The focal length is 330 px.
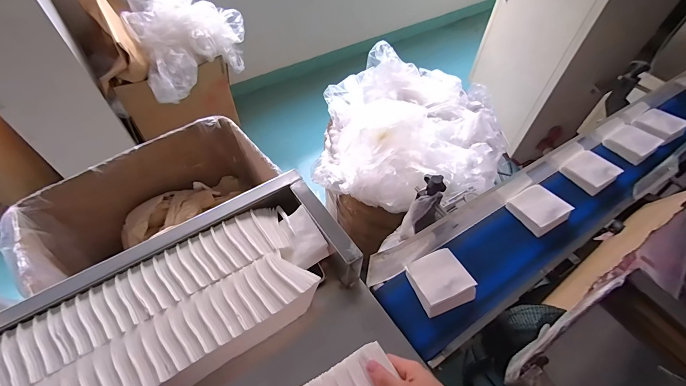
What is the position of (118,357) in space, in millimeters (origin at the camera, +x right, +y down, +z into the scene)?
(-314, 230, 464)

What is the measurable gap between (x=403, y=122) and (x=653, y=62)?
128.8 centimetres

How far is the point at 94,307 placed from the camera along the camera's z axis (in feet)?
1.644

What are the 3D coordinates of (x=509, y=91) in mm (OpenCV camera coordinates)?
(1049, -638, 2087)

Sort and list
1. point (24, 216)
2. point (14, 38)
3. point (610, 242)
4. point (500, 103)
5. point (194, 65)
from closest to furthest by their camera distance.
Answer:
point (610, 242)
point (24, 216)
point (14, 38)
point (194, 65)
point (500, 103)

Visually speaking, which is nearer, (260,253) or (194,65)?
(260,253)

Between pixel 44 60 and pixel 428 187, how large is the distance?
4.807 feet

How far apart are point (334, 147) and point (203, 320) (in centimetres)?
79.3

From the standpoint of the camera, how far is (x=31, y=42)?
115.8 cm

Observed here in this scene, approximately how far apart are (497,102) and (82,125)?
2.338m

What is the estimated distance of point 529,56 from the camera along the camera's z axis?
185.3 centimetres

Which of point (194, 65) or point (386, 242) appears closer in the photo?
point (386, 242)

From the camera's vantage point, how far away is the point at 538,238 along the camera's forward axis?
70.4cm

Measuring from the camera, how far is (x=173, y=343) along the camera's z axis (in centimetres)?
47.5

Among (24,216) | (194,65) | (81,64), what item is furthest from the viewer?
(194,65)

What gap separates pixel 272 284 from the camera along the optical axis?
531 mm

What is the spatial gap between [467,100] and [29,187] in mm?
2008

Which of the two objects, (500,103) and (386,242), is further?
(500,103)

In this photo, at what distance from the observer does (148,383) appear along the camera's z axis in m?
0.447

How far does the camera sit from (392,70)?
4.019 feet

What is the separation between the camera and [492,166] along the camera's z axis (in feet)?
3.356

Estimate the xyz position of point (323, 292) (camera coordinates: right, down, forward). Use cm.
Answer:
(-3.7, 19.0, 63.2)

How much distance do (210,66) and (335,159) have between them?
949 millimetres
